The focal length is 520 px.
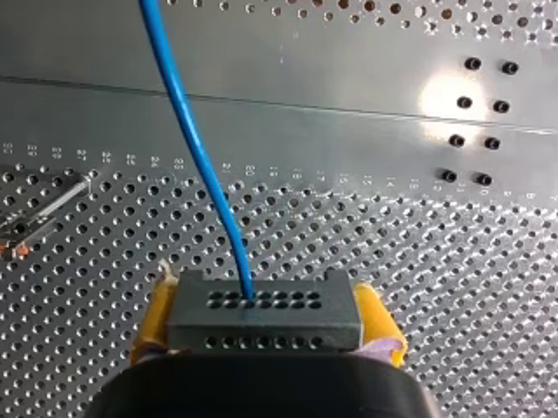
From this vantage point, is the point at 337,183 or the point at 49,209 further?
the point at 337,183

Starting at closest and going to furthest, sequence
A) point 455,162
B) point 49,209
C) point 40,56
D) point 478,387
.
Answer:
point 49,209 < point 40,56 < point 455,162 < point 478,387

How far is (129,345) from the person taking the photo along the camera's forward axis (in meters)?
0.480

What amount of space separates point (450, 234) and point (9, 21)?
398 millimetres

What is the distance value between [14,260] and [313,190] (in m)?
0.268

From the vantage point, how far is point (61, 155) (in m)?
0.429

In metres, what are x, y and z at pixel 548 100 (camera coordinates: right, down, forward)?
(0.217, -0.088, 0.437)

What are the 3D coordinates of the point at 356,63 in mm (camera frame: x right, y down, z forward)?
(61, -115, 422)

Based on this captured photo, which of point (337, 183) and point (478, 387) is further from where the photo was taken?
point (478, 387)

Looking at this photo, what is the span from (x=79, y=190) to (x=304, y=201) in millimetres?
186

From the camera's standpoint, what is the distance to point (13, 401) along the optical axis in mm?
490

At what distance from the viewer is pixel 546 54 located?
16.83 inches

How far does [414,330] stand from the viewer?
1.608 ft

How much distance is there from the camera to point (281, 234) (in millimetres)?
462

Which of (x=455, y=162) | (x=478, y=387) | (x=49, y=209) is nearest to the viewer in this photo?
(x=49, y=209)

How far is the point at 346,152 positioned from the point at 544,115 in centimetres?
16.3

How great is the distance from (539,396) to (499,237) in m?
0.174

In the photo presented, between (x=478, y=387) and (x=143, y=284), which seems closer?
(x=143, y=284)

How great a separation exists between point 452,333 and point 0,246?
1.273 ft

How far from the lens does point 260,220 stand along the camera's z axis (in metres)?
0.453

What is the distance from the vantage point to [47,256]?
45.6 centimetres

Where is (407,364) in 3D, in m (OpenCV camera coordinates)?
(0.121, 0.148, 0.499)

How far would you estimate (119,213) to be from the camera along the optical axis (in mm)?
445
